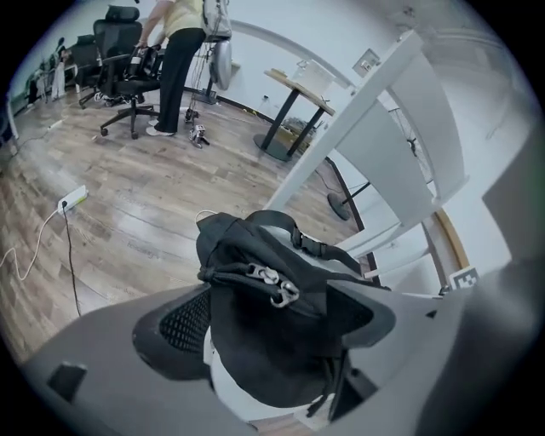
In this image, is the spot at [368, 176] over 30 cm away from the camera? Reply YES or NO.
NO
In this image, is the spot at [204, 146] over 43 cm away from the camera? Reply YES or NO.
YES
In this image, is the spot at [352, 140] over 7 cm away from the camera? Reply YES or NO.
YES
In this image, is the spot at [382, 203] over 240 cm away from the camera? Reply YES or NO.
NO
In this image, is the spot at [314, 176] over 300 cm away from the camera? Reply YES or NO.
NO
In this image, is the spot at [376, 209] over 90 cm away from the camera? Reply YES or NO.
YES
